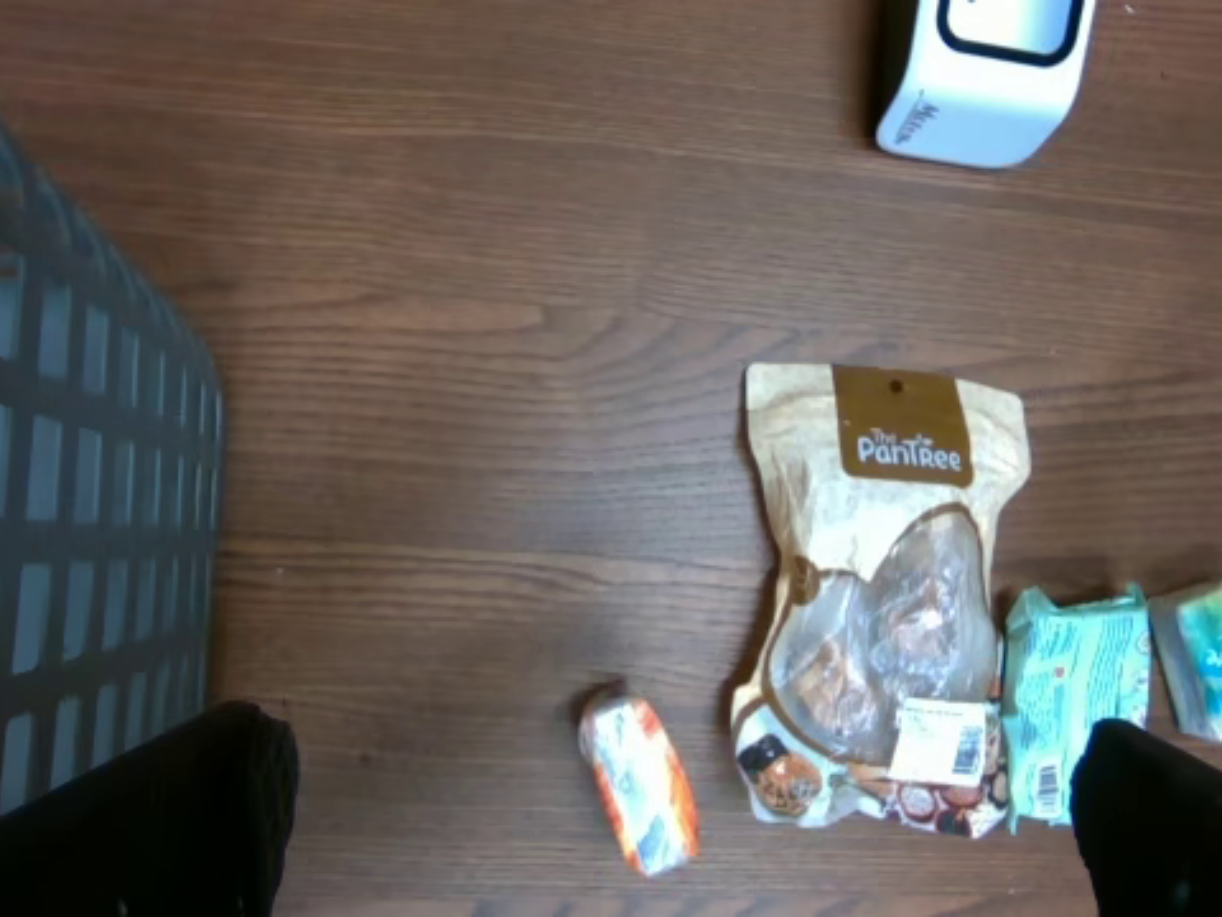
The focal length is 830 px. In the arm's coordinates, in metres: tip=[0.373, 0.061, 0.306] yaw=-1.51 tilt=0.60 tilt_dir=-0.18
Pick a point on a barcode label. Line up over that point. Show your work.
Barcode label: at (1045, 811)
Going straight down, the gripper lands at: (570, 610)
Offset right in the picture ≈ 0.236 m
Offset up in the picture ≈ -0.099 m
Picture right, in the arm's axes = (cos(yaw), sin(yaw)) = (cos(-1.51), sin(-1.51)) = (0.061, -0.998)
Picture up, in the arm's axes = (-sin(yaw), cos(yaw)) = (0.998, 0.061)
Move = offset right × picture right + offset up × picture up = 0.236 × (0.061, -0.998) + (-0.099) × (0.998, 0.061) = (-0.084, -0.242) m
New position = tip + move = (0.373, 0.061) + (-0.084, -0.242) = (0.289, -0.181) m
Distance to move = √((-0.084)² + (-0.242)²) = 0.256 m
Lined up before the move (within 0.02 m)? 0.256 ≥ 0.02, so no
